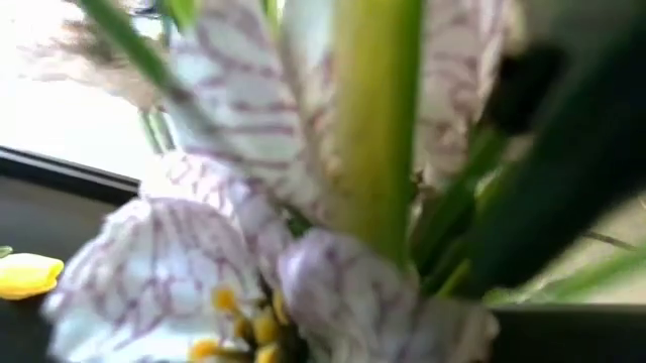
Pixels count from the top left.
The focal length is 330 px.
- the surface at (x=78, y=188) observed depth (cm): 35.1
- the surface at (x=88, y=138) vs the surface at (x=15, y=219) nearer: surface at (x=15, y=219)
- the surface at (x=78, y=188) to the surface at (x=79, y=139) straight line (cm): 8.2
- lens-to-surface at (x=71, y=209) distance (cm): 33.4
